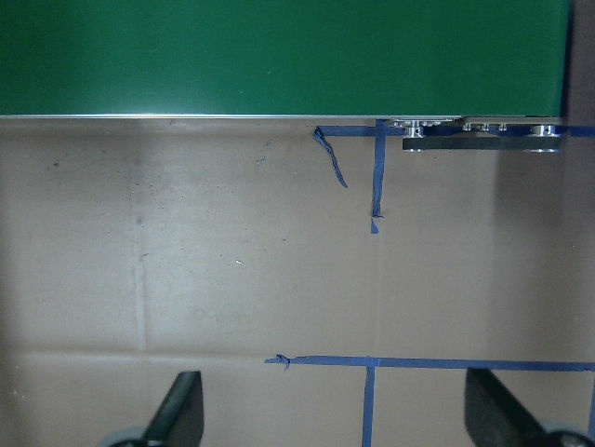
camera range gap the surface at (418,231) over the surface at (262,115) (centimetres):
8.0
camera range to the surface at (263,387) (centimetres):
46.9
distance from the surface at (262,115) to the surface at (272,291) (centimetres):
18.7
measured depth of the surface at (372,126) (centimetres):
41.8
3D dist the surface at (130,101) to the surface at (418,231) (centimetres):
29.2
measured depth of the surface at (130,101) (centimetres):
35.7
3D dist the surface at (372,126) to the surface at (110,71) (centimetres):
23.7
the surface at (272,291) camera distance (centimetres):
45.1
